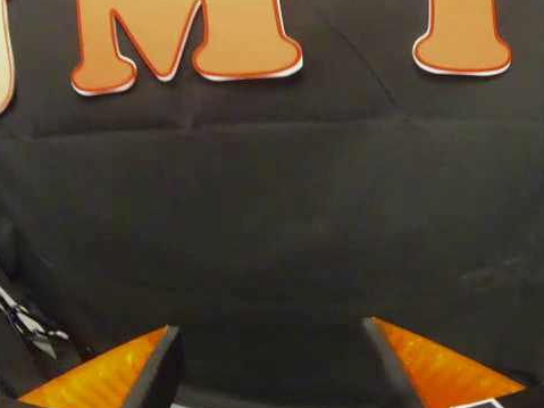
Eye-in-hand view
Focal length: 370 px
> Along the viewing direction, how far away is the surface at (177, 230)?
about 63.5 cm
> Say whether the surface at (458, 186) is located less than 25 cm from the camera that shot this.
no
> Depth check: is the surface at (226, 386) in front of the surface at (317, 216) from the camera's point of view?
no
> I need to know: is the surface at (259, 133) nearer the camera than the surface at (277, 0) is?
no
